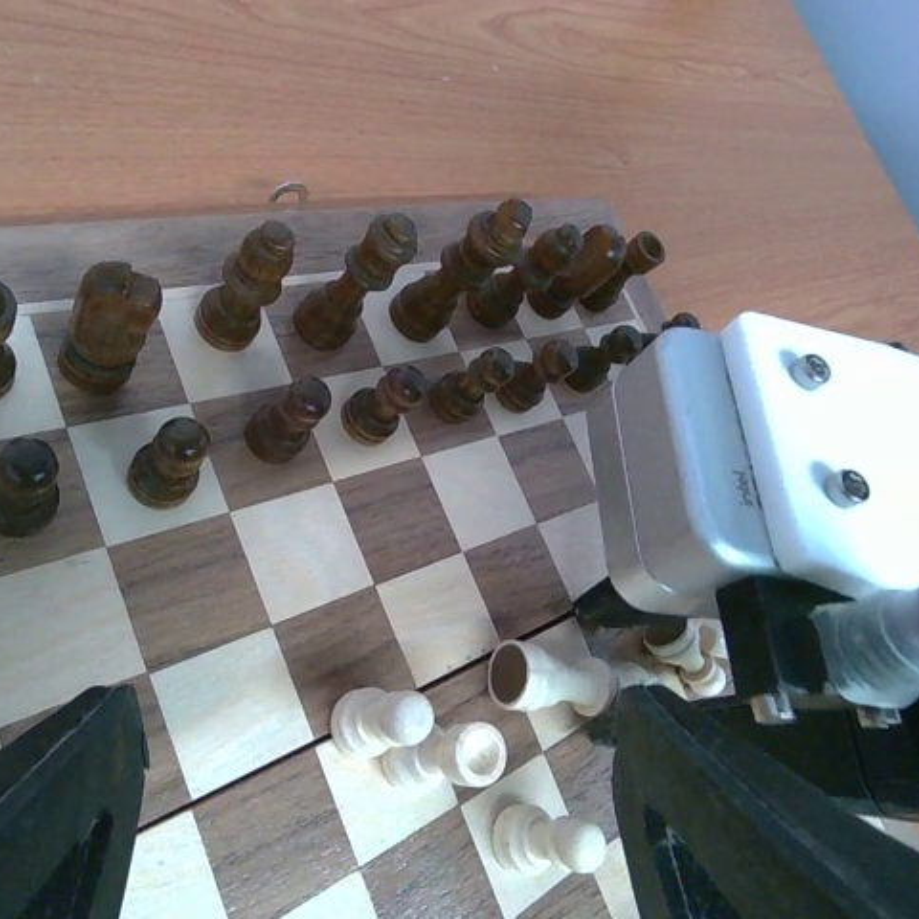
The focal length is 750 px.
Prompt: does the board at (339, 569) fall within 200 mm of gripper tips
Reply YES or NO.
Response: YES

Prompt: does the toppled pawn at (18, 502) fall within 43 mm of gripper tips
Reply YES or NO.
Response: NO

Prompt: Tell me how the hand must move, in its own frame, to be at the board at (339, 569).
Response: left by 10 mm, down by 34 mm, forward by 91 mm

